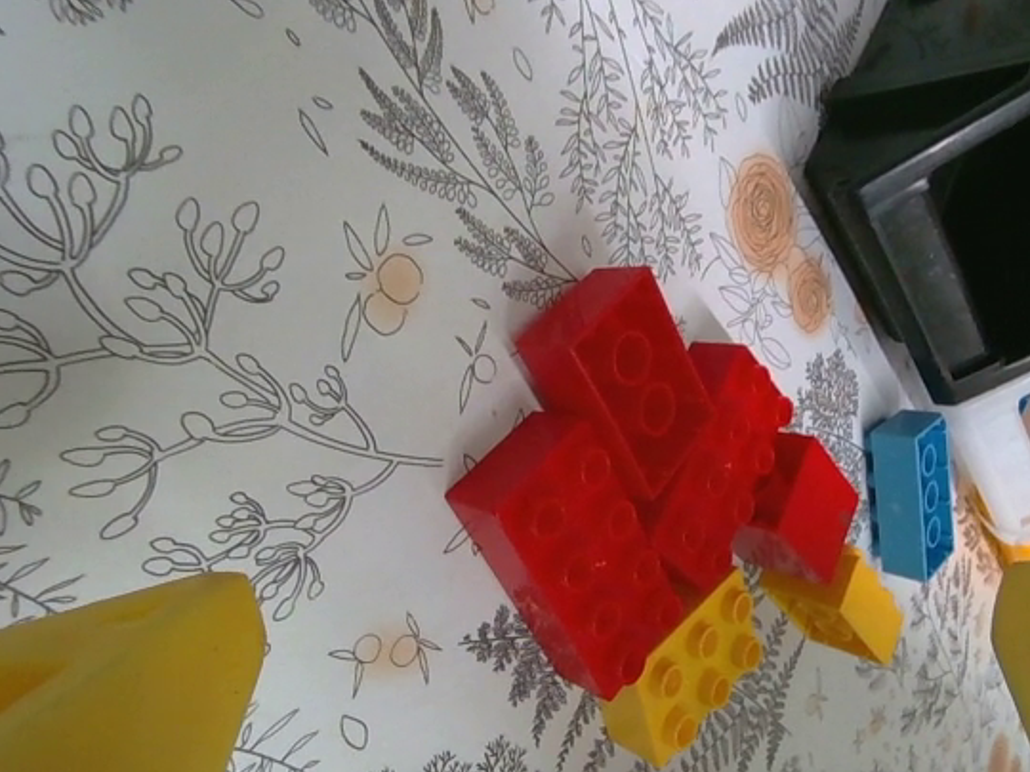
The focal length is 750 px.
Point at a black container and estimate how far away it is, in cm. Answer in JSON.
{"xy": [973, 174], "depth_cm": 35.8}
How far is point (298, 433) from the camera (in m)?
0.142
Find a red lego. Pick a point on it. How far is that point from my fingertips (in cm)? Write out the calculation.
Where the fingertips would meet: pixel (627, 600), depth ≈ 9.4 cm
Red lego: pixel (603, 355), depth ≈ 17.1 cm
Ahead = object depth − fingertip depth = 17.1 − 9.4 = 7.7 cm
Right of the fingertips ≈ -0.4 cm
Down from the fingertips ≈ -2.8 cm
Straight-line distance = √(ahead² + right² + down²) = √(7.7² + (-0.4)² + (-2.8)²) = 8.2 cm
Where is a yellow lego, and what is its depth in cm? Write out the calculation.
Location: (689, 679)
Edge pixels: (624, 745), (750, 619)
Size in pixels = √((750 − 624)² + (745 − 619)²) = 178 px
True size ≈ 5.0 cm
Depth = focal length × true size ÷ size in pixels = 750 × 5.0 ÷ 178 = 21.1 cm
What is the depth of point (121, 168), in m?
0.120
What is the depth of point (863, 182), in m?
0.231
